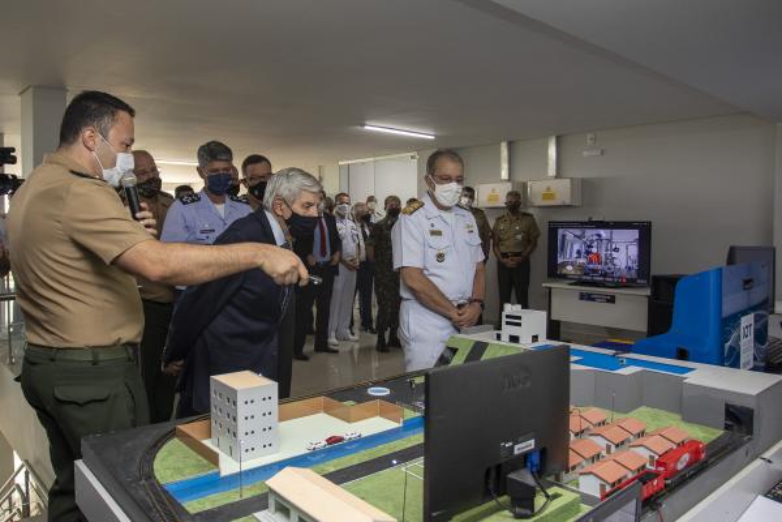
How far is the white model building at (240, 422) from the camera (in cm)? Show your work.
Edge pixels: (242, 371), (242, 463)
Real size ≈ 20.9 cm
Apparent size = 463 − 371 = 92 px
Focal length ≈ 570 px
Depth = focal length × real size / apparent size = 570 × 20.9 / 92 = 129.5 cm
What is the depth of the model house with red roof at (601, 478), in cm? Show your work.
Edge pixels: (579, 491), (619, 464)
Real size ≈ 9.8 cm
Apparent size = √((619 − 579)² + (491 − 464)²) = 48 px
Depth = focal length × real size / apparent size = 570 × 9.8 / 48 = 116.4 cm
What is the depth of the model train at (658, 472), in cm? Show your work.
Edge pixels: (603, 498), (692, 439)
Real size ≈ 23.3 cm
Apparent size = √((692 − 603)² + (498 − 439)²) = 107 px
Depth = focal length × real size / apparent size = 570 × 23.3 / 107 = 124.1 cm
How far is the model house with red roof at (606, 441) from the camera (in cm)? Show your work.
Edge pixels: (593, 428), (615, 451)
Real size ≈ 7.7 cm
Apparent size = √((615 − 593)² + (451 − 428)²) = 32 px
Depth = focal length × real size / apparent size = 570 × 7.7 / 32 = 137.2 cm
